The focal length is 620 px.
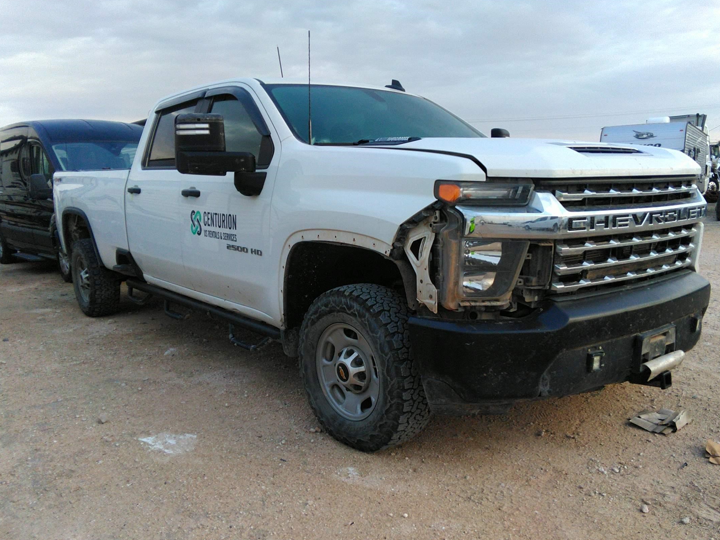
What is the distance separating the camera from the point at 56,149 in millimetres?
8595

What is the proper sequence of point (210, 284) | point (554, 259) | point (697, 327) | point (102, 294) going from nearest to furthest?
point (554, 259), point (697, 327), point (210, 284), point (102, 294)

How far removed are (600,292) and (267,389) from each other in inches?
91.7

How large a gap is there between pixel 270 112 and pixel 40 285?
6.32 meters

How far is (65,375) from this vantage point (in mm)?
4624

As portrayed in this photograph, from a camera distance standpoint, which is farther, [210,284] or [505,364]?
[210,284]

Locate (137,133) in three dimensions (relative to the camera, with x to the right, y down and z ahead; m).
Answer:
(-3.22, -1.98, 9.18)

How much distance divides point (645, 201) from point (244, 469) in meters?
2.39

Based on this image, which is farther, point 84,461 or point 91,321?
point 91,321

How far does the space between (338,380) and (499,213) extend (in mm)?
1293

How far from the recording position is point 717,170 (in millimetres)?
22965

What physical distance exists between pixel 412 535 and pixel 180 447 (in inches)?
57.8

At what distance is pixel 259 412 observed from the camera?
3848mm

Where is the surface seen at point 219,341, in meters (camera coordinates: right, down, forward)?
(-1.22, 0.62, 5.42)

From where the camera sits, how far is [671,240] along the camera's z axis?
10.6 ft

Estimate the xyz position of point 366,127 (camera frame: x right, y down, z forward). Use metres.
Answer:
(0.04, -0.85, 3.73)

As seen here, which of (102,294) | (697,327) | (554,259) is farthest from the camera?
(102,294)

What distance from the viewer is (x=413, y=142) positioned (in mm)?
3118

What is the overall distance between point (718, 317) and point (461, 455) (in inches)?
146

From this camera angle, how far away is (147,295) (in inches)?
230

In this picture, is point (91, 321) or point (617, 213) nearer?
point (617, 213)

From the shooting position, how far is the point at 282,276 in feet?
11.5

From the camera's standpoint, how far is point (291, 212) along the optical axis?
3350 millimetres
